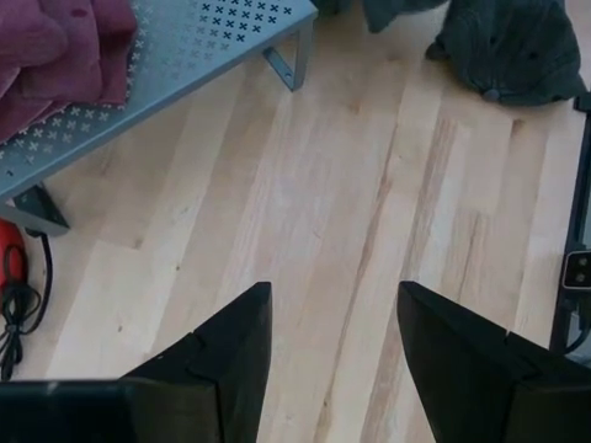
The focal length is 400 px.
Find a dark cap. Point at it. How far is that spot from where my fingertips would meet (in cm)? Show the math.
Where the fingertips would meet: at (333, 295), depth ≈ 11.0 cm
Dark cap: at (511, 52), depth ≈ 47.8 cm
Forward = object depth - fingertip depth = 47.8 - 11.0 = 36.8 cm
Right of the fingertips ≈ 25.1 cm
Down from the fingertips ≈ -22.9 cm
Distance = √(forward² + right² + down²) = √(36.8² + 25.1² + (-22.9)²) = 50.1 cm
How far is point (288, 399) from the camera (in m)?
0.418
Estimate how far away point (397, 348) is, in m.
0.436
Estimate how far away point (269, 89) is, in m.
0.480
